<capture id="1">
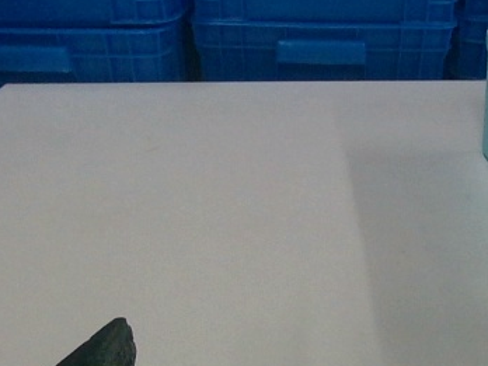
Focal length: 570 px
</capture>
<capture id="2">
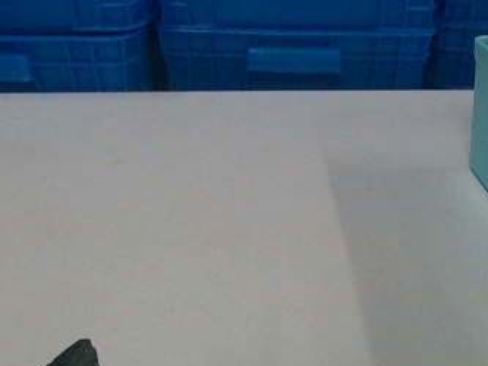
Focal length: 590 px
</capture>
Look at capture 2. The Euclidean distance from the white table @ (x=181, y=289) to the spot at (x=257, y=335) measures 6.1 cm.
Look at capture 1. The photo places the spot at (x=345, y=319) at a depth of 29.6 cm.
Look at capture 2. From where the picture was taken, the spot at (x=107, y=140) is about 53.6 cm away.
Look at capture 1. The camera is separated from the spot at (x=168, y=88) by 63.0 cm.
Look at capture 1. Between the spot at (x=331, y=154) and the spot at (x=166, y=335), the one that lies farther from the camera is the spot at (x=331, y=154).
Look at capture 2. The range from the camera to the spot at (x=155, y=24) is 67.7 cm.
